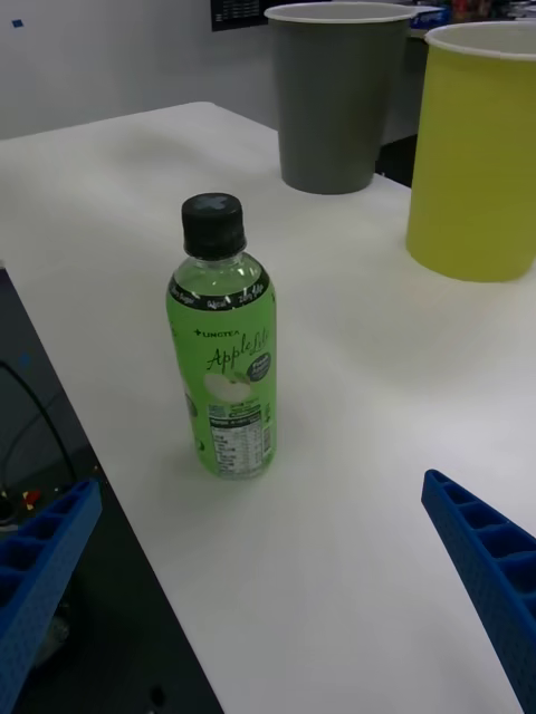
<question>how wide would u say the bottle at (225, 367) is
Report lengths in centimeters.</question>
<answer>6.0 centimeters wide.</answer>
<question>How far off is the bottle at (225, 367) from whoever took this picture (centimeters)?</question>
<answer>Looks like 24.7 centimeters.</answer>
